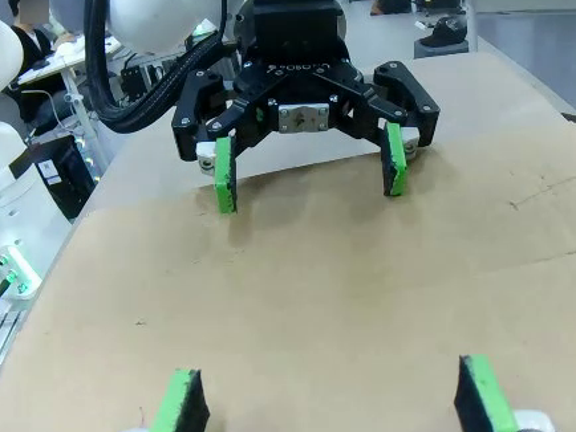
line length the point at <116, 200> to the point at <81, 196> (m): 1.75
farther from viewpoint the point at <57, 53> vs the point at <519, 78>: point at <57, 53>
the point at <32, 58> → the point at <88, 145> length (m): 0.74
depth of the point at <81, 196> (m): 2.12
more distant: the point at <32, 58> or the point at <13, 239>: point at <32, 58>
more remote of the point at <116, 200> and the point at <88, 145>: point at <88, 145>
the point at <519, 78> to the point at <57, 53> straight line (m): 2.36
